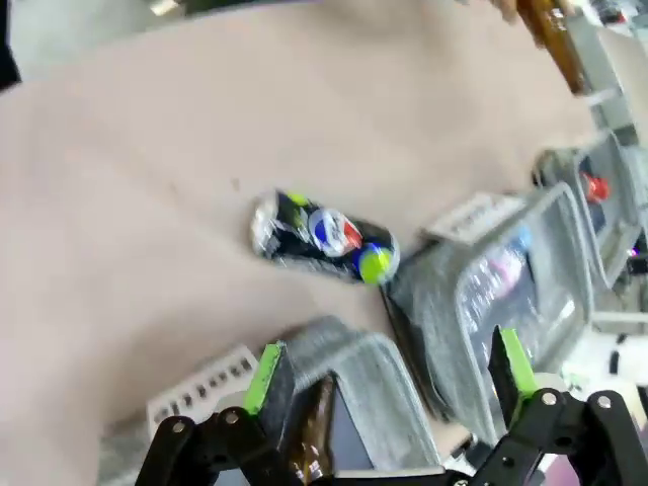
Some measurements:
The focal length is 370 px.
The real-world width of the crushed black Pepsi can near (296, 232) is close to 59mm.
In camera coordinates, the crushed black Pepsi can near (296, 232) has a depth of 300mm.
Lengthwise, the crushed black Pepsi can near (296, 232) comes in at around 139mm.
